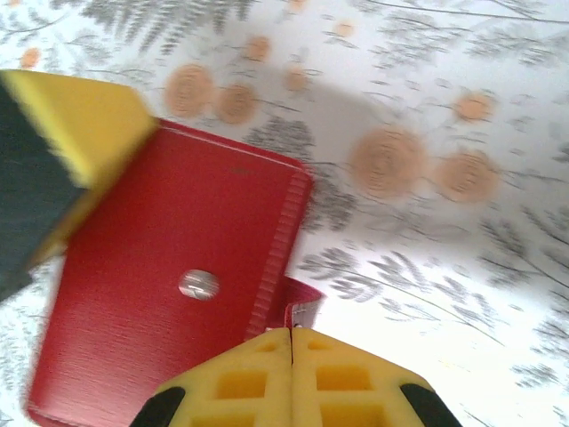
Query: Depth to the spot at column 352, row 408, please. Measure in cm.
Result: 5.8
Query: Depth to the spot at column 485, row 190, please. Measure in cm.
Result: 17.8
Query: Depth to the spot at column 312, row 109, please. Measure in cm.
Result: 21.3
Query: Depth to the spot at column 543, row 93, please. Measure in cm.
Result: 17.4
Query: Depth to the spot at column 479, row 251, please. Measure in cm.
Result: 17.5
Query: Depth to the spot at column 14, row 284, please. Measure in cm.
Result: 9.1
